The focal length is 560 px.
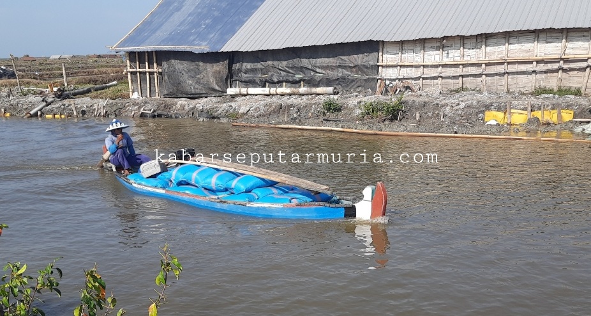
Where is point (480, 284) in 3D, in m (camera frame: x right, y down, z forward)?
(2.63, 1.80, 7.89)

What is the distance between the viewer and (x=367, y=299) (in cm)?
761

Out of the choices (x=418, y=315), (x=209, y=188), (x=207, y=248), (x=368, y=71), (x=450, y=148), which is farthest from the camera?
(x=368, y=71)

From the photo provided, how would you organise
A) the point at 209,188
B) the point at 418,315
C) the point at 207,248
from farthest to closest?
the point at 209,188 → the point at 207,248 → the point at 418,315

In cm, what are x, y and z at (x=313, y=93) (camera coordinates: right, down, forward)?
(89, -316, 2711)

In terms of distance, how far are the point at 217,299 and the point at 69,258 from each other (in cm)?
306

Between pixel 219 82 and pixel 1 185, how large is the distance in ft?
55.4

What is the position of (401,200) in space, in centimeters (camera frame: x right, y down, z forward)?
(230, 92, 1203)

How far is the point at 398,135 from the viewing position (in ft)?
66.2

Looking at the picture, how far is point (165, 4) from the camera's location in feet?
117

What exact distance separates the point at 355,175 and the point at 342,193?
1.93 meters

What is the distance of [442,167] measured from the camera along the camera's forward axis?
15.0 m

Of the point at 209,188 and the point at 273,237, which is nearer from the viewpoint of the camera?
the point at 273,237

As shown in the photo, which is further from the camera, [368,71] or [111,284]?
[368,71]

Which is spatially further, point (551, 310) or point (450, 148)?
point (450, 148)

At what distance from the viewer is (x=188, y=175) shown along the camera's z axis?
40.9 feet

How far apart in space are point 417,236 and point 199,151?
10.3m

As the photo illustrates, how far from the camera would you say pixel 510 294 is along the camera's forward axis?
761 centimetres

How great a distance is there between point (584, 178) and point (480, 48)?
12.0 metres

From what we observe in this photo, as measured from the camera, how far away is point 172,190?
487 inches

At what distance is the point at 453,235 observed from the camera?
32.1 feet

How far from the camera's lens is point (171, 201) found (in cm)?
1243

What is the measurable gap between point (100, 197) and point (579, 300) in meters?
10.4
